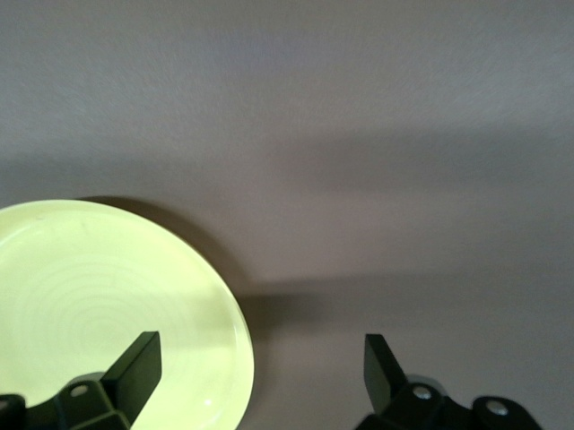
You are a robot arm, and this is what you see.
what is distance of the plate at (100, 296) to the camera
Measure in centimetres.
Around 19.4 centimetres
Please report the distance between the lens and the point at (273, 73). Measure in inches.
Around 6.7 inches
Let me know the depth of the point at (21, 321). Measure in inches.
Around 7.8 inches
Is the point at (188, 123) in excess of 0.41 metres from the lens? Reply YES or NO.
NO
